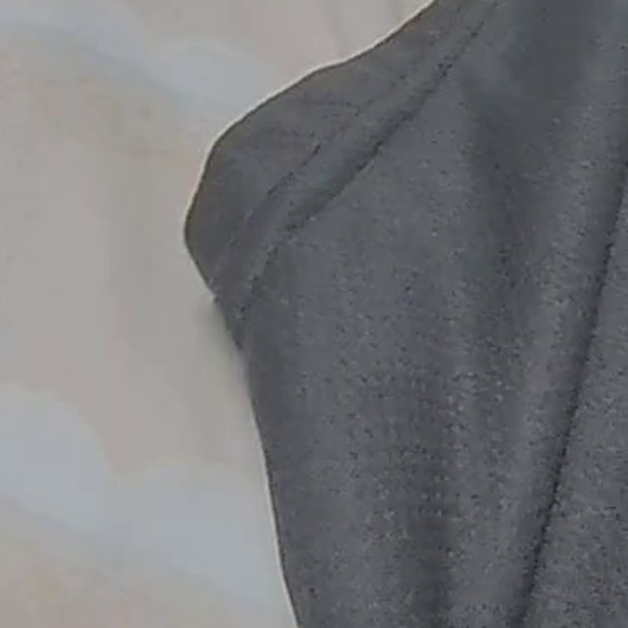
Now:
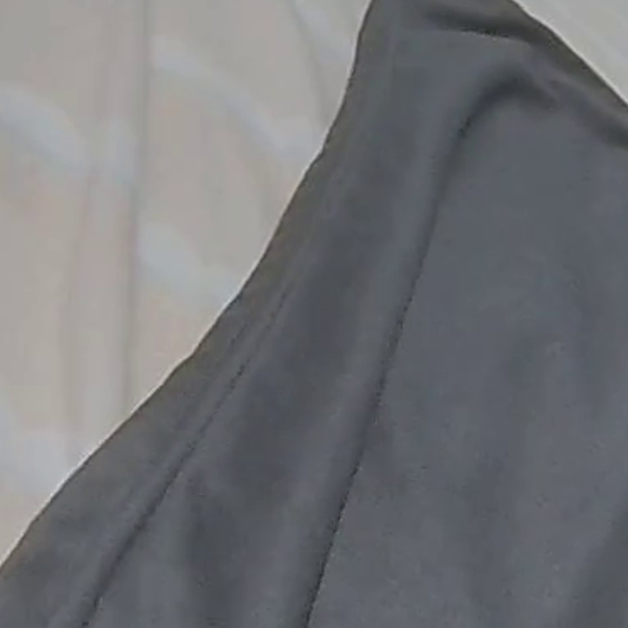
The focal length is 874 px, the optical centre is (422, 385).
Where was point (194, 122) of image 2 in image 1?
out of view
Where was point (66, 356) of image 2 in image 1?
[334, 28]
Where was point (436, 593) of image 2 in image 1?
out of view
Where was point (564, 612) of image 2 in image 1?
out of view
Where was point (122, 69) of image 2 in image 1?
out of view
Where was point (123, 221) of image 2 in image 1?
out of view
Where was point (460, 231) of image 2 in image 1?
out of view
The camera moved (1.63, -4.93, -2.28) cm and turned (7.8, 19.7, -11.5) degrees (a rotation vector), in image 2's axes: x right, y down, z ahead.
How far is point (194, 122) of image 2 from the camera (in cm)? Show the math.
Match in image 1: out of view, so can't triangulate
Estimated depth ≈ 24.9 cm
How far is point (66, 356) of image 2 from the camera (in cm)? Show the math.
Match in image 1: (334, 28)
Lens distortion: too large to triangulate
Estimated depth ≈ 18.2 cm
